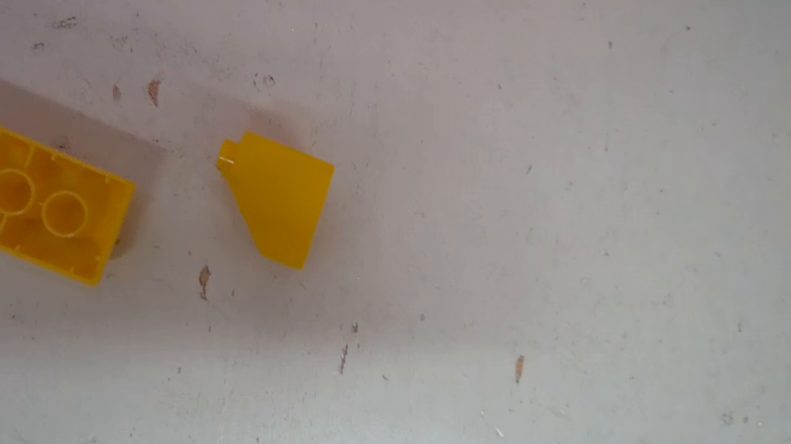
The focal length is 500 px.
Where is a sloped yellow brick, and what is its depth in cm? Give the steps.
Pixel: (278, 197)
Edge pixels: (252, 238), (283, 144)
Size in pixels = √((283 − 252)² + (238 − 144)²) = 99 px
True size ≈ 2.8 cm
Distance = focal length × true size / size in pixels = 500 × 2.8 / 99 = 14.1 cm
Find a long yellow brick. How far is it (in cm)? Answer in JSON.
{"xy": [3, 188], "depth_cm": 14.8}
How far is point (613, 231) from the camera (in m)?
0.201
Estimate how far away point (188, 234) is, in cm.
17.6
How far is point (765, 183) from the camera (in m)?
0.211
